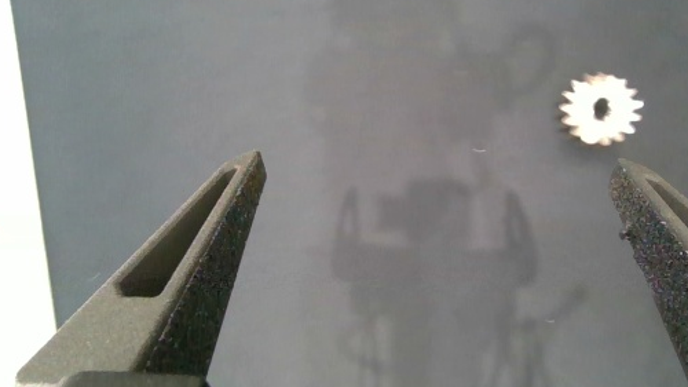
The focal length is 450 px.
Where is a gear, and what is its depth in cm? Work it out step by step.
Pixel: (600, 108)
Edge pixels: (567, 103), (639, 117)
Size in the image = √((639 - 567)² + (117 - 103)²) = 73 px
True size ≈ 4.4 cm
Depth = focal length × true size / size in the image = 450 × 4.4 / 73 = 27.1 cm
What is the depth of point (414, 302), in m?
0.30
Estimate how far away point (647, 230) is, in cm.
10.5
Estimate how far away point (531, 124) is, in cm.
29.1
